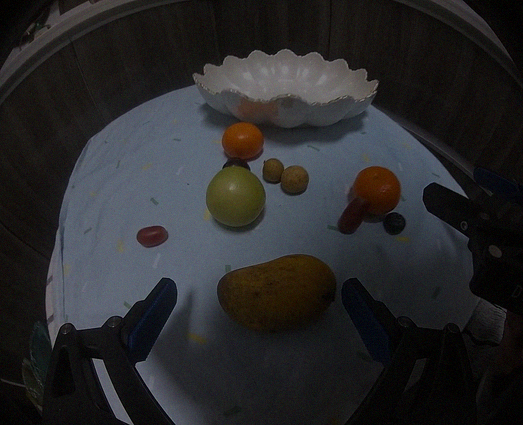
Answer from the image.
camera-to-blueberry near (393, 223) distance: 0.152 m
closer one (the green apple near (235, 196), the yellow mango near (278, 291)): the yellow mango
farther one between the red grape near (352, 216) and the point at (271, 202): the point at (271, 202)
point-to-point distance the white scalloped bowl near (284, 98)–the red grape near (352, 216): 0.125 m
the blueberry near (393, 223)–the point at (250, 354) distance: 0.160 m
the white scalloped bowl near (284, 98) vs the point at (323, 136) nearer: the white scalloped bowl near (284, 98)
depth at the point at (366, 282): 0.137 m
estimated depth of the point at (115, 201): 0.199 m
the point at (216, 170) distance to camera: 0.213 m
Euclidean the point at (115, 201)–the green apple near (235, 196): 0.168 m
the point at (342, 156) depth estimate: 0.213 m
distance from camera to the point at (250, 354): 0.116 m
